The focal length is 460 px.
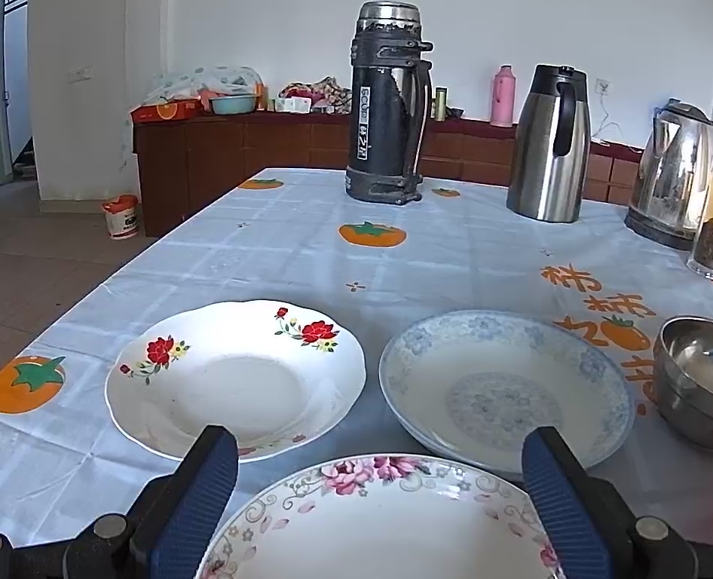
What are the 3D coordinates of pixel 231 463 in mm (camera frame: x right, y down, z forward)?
(-32, 43, 108)

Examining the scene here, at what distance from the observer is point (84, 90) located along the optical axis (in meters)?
2.894

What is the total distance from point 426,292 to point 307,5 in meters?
2.662

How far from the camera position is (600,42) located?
215.9 cm

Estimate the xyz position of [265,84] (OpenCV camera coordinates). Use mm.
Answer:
(-585, -1301, 2712)

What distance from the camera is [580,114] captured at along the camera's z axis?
643mm

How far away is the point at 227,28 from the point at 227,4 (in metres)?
0.170

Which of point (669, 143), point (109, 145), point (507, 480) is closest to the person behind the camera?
point (507, 480)

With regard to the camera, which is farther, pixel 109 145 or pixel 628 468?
pixel 109 145

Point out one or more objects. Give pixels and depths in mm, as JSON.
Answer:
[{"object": "dark thermos", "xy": [388, 105], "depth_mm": 674}, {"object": "red-flowered plate", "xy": [233, 373], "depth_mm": 330}, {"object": "blue-patterned plate", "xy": [505, 386], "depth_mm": 320}, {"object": "electric kettle", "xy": [671, 181], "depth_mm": 639}, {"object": "steel carafe", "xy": [550, 144], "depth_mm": 655}]

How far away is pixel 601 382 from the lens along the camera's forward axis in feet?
0.982

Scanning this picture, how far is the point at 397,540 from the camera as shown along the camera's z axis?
8.03 inches

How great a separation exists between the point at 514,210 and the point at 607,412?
520 mm

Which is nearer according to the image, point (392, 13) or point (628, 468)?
point (628, 468)

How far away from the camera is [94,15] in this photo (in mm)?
2613

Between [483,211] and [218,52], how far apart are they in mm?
2658

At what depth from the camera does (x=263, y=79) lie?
269.8 cm

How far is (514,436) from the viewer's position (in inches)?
10.74
